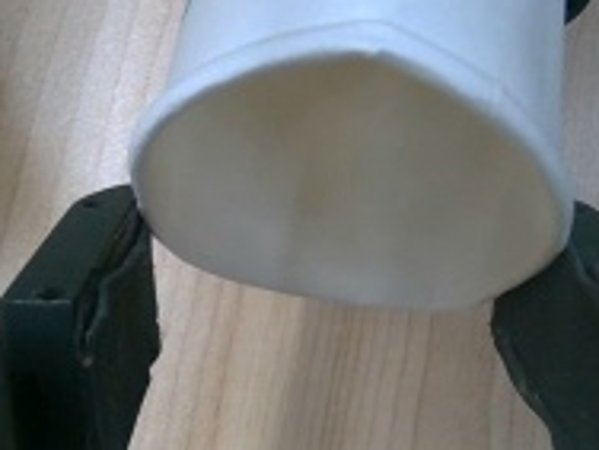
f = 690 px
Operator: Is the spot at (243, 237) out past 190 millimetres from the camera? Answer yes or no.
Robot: no
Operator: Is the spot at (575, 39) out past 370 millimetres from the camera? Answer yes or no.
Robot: no
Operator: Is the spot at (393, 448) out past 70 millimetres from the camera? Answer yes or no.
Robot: yes
